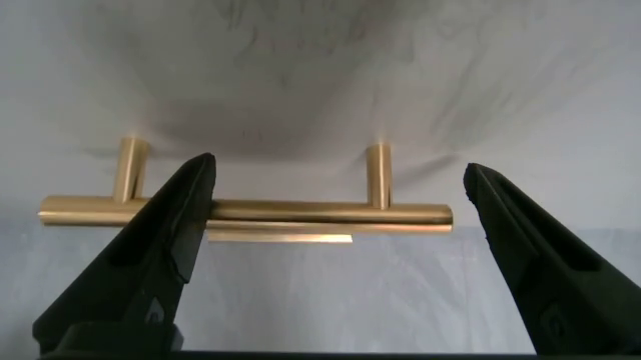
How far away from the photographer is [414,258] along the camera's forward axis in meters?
0.51

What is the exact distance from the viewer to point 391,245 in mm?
509

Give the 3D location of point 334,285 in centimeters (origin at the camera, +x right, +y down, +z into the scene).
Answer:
(2.2, 15.9, 49.2)

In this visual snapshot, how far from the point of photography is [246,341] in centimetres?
47.4

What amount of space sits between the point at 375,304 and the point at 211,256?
255 millimetres

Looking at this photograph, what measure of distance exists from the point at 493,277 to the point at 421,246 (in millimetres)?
122

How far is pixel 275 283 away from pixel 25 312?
349 millimetres

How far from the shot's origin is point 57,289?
1.526 feet

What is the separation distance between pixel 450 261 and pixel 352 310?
0.17m

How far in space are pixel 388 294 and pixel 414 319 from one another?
0.05 meters

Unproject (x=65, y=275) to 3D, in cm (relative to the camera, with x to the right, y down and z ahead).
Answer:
(-36.8, 13.9, 47.1)

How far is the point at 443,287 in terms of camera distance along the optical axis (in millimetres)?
502

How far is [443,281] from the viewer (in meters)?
0.50

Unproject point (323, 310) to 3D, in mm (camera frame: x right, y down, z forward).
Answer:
(6, 194, 484)

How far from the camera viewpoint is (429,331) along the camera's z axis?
48.6 cm

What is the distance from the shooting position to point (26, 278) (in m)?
0.47

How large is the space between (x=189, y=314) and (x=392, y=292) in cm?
29.9

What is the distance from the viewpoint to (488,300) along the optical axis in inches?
19.76
